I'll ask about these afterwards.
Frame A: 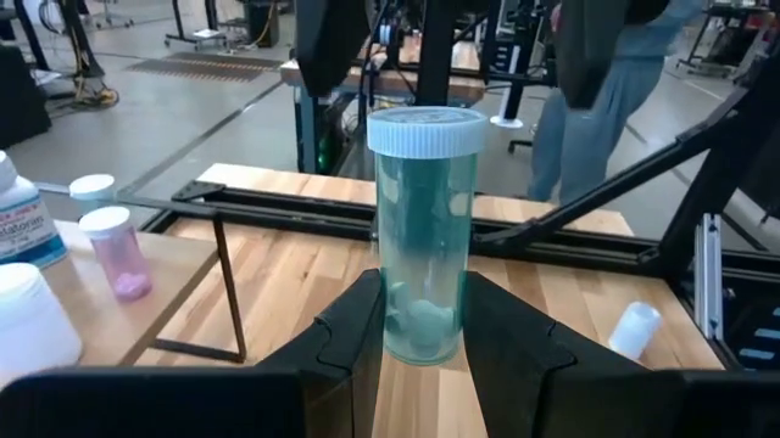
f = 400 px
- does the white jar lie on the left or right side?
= left
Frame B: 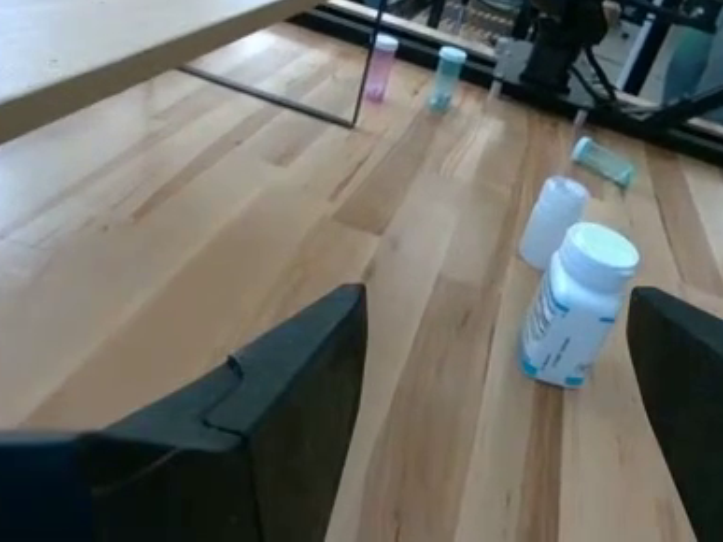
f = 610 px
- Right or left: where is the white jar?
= right
